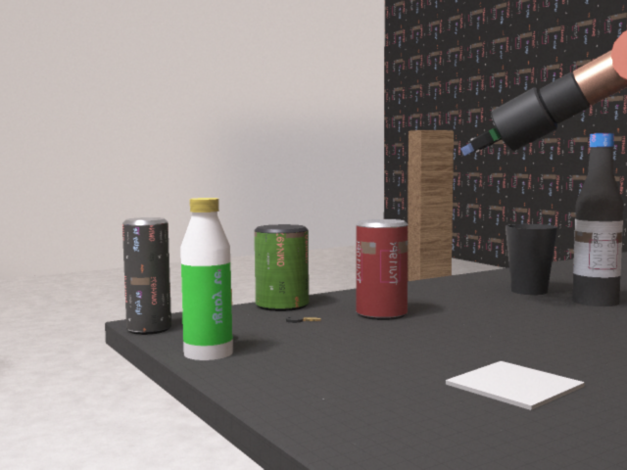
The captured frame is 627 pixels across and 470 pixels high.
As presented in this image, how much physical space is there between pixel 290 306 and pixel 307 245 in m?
0.086

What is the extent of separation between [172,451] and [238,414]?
1.492 metres

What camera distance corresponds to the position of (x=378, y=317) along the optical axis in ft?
2.851

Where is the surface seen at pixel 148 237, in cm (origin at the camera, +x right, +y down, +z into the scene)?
(-19.0, 0.3, 79.3)

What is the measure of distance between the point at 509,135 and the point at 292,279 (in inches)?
13.01

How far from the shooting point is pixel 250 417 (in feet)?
1.810

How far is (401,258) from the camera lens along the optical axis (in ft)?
2.845

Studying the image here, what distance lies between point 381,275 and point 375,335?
0.091 metres

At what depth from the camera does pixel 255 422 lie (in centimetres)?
54.2

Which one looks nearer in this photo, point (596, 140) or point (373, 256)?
point (373, 256)

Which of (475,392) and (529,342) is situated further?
(529,342)

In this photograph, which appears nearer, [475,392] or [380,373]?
[475,392]

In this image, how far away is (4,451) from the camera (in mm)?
1941

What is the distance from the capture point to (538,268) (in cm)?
101.0

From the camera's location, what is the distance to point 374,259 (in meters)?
0.862

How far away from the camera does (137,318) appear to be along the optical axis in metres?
0.804

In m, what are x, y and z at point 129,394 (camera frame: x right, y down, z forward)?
(-0.641, 0.556, 2.409)
